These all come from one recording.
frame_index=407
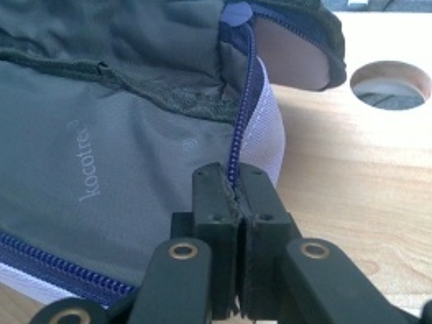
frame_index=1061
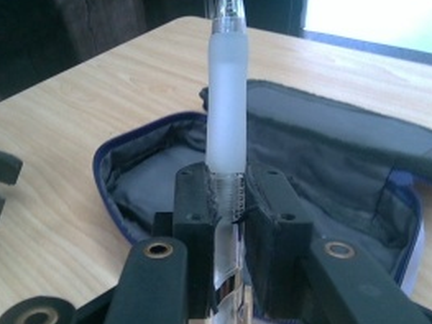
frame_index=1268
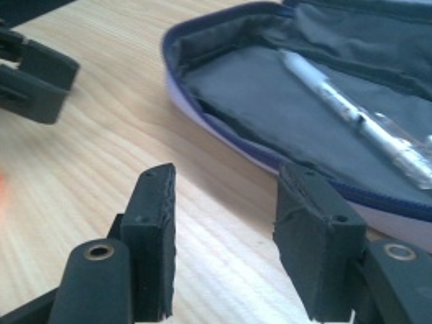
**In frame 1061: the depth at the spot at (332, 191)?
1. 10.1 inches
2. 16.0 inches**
1

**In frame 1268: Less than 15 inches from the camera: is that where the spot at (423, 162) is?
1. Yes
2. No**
1

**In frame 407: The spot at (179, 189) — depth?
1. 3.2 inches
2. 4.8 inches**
2

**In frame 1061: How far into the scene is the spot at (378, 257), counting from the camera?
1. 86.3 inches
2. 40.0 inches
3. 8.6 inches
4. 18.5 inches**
3

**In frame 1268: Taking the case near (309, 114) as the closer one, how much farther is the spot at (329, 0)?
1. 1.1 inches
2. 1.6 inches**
2

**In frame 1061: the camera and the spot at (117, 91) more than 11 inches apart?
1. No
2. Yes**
2

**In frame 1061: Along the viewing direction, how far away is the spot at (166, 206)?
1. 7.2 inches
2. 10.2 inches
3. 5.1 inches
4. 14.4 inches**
2

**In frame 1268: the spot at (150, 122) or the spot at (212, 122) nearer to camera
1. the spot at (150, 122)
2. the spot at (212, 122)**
2

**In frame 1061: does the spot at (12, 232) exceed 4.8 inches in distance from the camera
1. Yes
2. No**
1

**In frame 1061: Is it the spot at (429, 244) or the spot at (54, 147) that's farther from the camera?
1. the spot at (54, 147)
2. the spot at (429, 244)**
1

